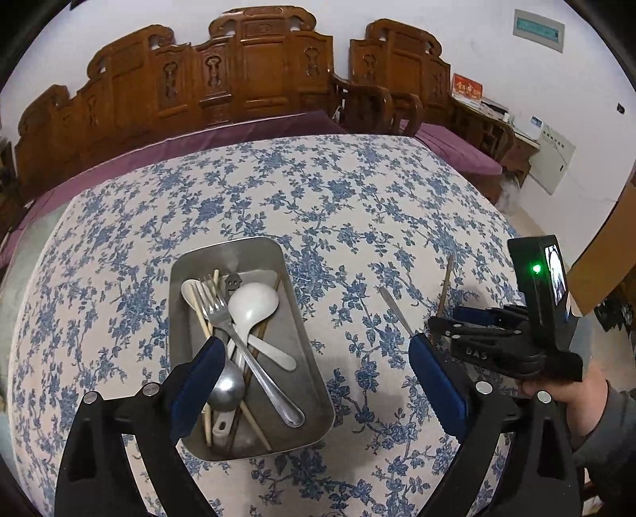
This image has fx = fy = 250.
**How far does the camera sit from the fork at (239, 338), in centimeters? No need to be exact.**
Roughly 22 centimetres.

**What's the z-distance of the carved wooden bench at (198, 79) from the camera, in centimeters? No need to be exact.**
Roughly 80 centimetres.

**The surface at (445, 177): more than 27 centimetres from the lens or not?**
Yes.

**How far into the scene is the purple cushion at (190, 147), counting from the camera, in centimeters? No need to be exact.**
Roughly 80 centimetres.

